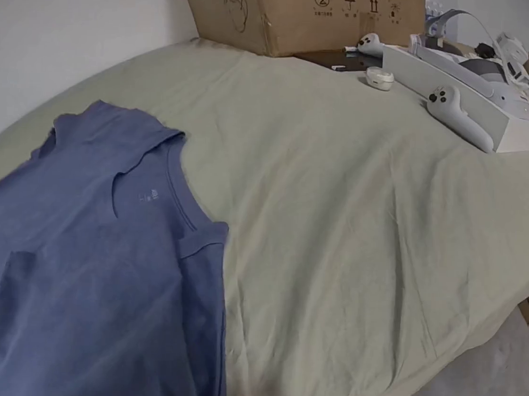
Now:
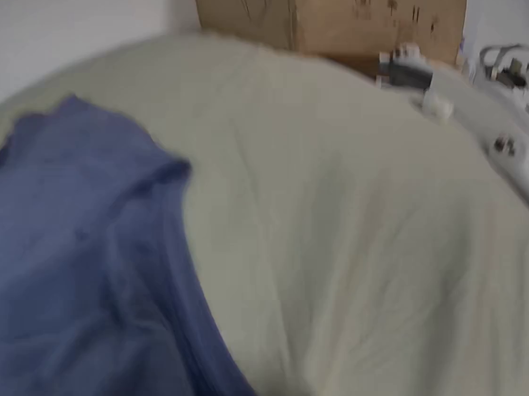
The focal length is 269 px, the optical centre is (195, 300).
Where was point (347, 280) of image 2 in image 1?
[269, 168]
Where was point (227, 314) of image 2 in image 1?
[202, 187]
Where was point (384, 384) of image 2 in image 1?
[290, 206]
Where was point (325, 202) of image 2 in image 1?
[262, 139]
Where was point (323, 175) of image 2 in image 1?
[264, 127]
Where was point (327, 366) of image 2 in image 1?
[254, 200]
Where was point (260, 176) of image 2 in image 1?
[226, 132]
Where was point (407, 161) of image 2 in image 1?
[330, 114]
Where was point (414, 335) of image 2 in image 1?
[311, 187]
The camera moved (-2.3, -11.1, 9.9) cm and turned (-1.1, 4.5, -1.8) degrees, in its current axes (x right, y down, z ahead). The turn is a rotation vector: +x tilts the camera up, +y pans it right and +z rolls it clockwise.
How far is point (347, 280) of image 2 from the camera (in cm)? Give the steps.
In image 1: (269, 168)
Lens distortion: too large to triangulate
Depth ≈ 12.1 cm
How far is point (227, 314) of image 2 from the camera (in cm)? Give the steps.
In image 1: (202, 187)
Lens distortion: too large to triangulate
Depth ≈ 12.5 cm
